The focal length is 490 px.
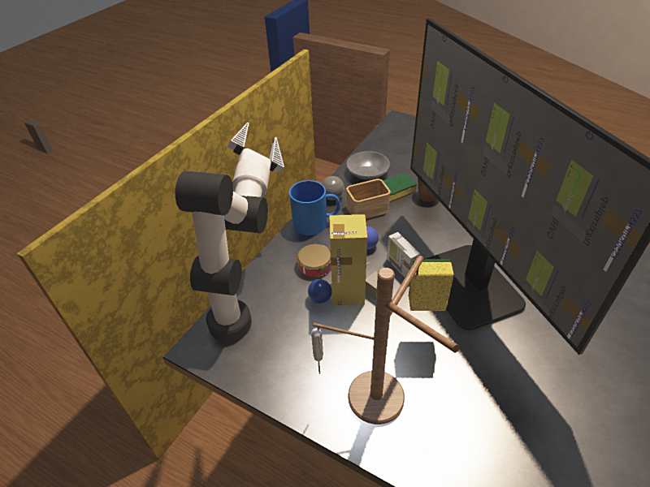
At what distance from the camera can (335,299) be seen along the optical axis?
3.553ft

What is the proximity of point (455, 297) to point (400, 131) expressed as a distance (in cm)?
71.7

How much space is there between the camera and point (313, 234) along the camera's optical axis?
1266 mm

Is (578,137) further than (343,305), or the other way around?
(343,305)

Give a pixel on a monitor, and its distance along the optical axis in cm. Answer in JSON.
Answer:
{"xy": [526, 192], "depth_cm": 83.8}

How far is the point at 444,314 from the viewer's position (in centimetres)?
106.9

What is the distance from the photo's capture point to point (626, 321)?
1.04 metres

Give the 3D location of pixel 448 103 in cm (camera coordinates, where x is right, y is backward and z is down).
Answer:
(25.1, -98.3, -28.3)

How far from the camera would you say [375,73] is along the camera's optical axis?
2.53 meters

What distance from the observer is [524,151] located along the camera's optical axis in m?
0.81

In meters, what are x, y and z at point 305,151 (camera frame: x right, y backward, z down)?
(-0.078, -1.980, -0.376)

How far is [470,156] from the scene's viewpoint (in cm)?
96.3

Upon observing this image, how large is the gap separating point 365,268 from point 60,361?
169.2 centimetres

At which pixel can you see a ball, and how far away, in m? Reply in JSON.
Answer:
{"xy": [319, 290], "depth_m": 1.065}

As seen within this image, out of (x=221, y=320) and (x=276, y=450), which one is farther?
(x=276, y=450)

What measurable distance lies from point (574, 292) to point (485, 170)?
27.7 centimetres

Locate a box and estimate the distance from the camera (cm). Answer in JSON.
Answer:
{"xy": [348, 259], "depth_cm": 99.2}

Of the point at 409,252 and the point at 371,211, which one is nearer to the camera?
the point at 409,252

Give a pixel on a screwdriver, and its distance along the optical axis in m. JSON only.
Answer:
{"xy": [317, 346], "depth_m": 0.791}

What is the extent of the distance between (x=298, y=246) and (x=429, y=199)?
391mm

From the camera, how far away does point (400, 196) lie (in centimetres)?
136.3
